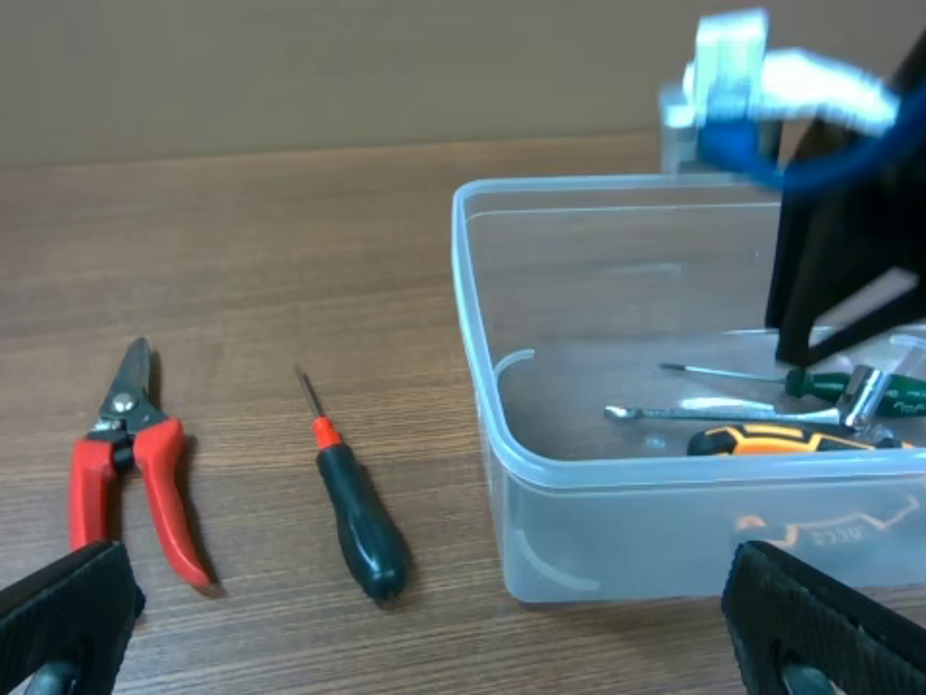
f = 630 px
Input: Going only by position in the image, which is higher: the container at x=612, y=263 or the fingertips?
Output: In the image, the container at x=612, y=263 appears higher than the fingertips.
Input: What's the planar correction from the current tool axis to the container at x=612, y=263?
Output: In the gripper's frame, pointing the fingers straight at the container at x=612, y=263 calls for a shift of 9.5 cm to the right and 3.5 cm down.
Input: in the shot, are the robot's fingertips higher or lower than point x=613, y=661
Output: In the shot, the robot's fingertips appear higher than point x=613, y=661.
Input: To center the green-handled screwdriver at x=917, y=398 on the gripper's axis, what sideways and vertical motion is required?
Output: Shift 24.2 cm to the right and 8.7 cm down.
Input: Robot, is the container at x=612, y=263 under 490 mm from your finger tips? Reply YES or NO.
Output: YES
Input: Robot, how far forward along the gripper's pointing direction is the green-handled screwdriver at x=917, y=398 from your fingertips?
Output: Looks like 19.8 cm.
